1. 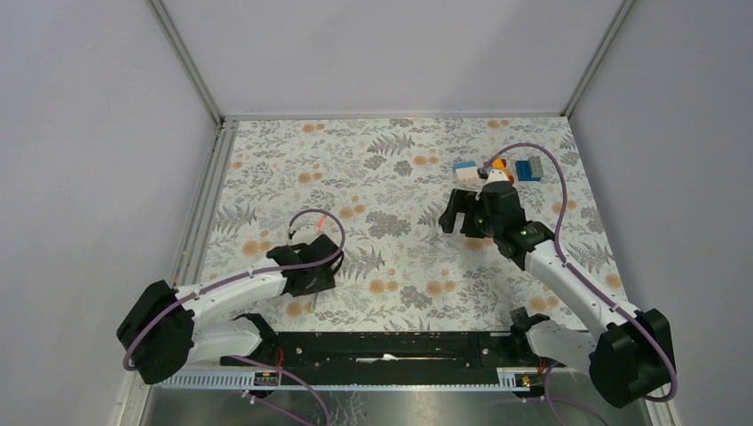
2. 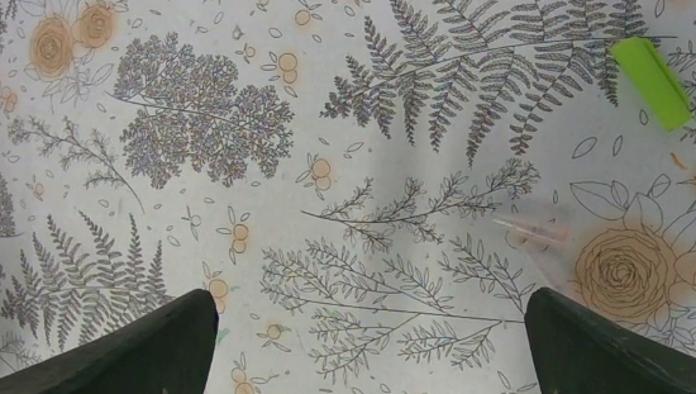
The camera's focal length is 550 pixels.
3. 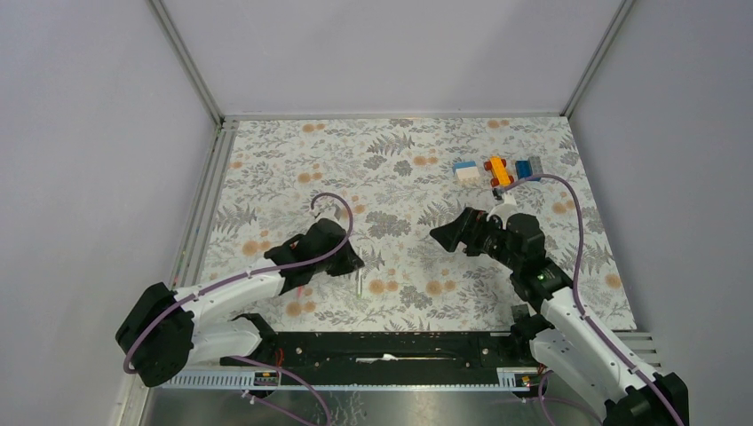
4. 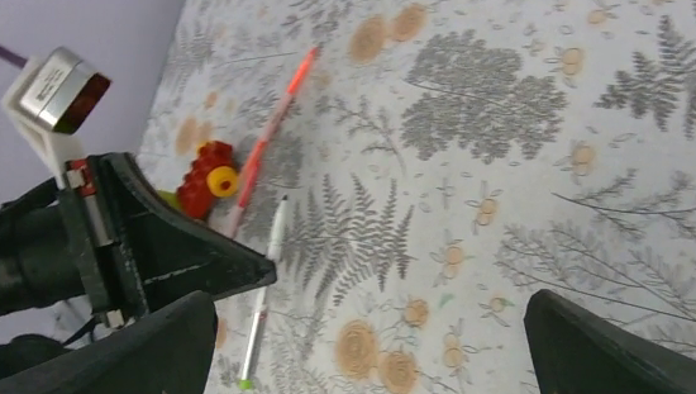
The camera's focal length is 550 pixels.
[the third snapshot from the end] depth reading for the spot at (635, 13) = 23 centimetres
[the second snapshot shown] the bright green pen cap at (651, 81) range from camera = 22 centimetres
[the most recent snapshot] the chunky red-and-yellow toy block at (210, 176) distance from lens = 51 centimetres
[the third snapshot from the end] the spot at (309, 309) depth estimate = 29 centimetres
